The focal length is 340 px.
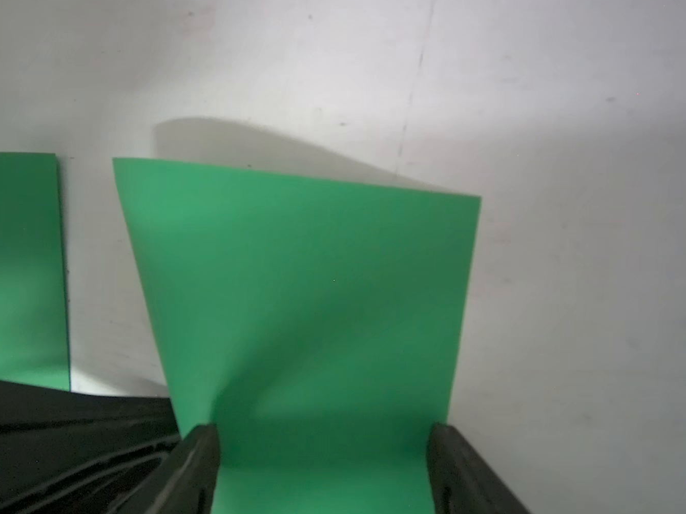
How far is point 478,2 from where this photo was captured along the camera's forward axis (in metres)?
0.09

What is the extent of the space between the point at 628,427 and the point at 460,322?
0.04 meters

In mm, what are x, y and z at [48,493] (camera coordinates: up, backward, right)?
(-61, -90, -81)

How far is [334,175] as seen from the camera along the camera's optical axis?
0.333 feet

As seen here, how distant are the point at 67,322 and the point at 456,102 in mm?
182

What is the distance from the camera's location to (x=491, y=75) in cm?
8.7

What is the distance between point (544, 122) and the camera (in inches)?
3.37

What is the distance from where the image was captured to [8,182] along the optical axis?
5.49 inches

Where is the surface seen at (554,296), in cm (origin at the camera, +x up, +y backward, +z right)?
(-0.9, -9.1, 5.2)

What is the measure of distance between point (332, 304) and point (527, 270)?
5.1cm

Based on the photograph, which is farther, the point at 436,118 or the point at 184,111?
the point at 184,111

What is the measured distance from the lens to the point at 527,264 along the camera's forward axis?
92mm

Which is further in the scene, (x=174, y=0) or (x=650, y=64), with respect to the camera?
(x=174, y=0)

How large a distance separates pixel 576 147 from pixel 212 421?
125 mm

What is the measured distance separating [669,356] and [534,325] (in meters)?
0.03

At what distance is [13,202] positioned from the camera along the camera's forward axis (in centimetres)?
14.1

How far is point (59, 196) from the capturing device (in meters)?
0.15

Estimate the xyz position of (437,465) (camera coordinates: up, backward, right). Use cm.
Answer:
(-5.3, -9.7, 2.5)

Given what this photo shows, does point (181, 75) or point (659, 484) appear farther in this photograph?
point (181, 75)

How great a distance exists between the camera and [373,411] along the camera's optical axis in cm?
10.2

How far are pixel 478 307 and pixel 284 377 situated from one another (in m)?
0.06
